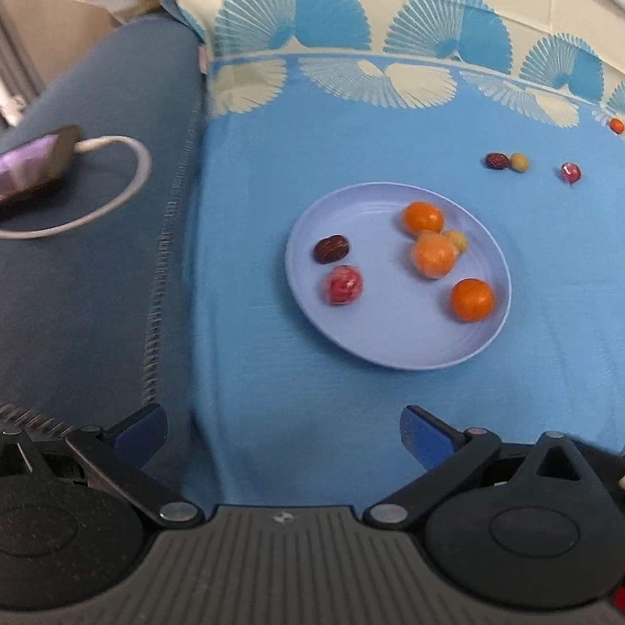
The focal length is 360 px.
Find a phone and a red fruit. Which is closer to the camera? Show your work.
Phone: pixel (13, 176), depth ≈ 17.0 cm
Red fruit: pixel (344, 281), depth ≈ 27.8 cm
Depths: 17.0 < 27.8
Answer: phone
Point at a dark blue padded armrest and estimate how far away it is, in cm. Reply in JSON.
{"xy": [69, 328], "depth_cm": 17.0}
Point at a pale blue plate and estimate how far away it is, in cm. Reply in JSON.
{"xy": [401, 324], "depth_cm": 28.2}
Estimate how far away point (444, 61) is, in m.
0.486
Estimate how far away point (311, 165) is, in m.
0.394
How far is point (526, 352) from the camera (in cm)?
26.1
